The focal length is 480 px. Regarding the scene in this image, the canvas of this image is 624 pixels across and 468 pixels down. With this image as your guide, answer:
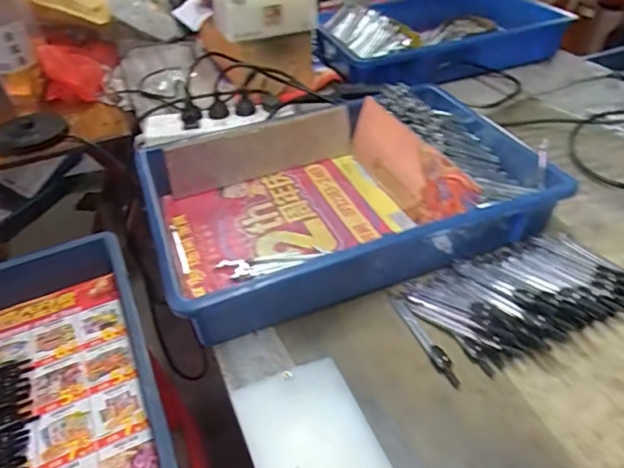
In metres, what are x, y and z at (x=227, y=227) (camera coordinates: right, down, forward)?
(-0.100, -0.007, 0.569)

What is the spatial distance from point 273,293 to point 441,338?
0.530ft

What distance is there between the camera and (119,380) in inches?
23.96

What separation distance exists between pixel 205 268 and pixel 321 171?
21.8cm

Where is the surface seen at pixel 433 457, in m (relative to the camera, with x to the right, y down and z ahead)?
(0.092, 0.171, 0.364)

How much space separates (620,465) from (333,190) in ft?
1.311

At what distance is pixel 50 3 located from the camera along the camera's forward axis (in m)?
0.958

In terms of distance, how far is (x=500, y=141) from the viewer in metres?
0.586

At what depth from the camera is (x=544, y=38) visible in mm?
826

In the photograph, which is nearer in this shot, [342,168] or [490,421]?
[490,421]

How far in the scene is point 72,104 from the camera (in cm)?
101.5

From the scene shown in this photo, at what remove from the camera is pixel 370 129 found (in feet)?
2.106

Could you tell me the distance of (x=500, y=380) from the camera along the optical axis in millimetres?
411

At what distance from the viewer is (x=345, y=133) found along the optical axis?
65.4cm

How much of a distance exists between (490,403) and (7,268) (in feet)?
2.145

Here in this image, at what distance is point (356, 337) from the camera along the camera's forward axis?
44.7cm

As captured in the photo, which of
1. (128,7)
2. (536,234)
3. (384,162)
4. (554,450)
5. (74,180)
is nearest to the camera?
(554,450)

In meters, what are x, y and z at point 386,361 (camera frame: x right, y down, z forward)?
(0.067, 0.114, 0.428)

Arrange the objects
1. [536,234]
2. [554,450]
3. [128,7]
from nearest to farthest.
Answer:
1. [554,450]
2. [536,234]
3. [128,7]

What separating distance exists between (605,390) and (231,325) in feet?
1.061

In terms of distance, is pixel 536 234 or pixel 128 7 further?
pixel 128 7

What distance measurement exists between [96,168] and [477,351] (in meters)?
1.536

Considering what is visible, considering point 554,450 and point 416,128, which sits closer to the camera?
point 554,450
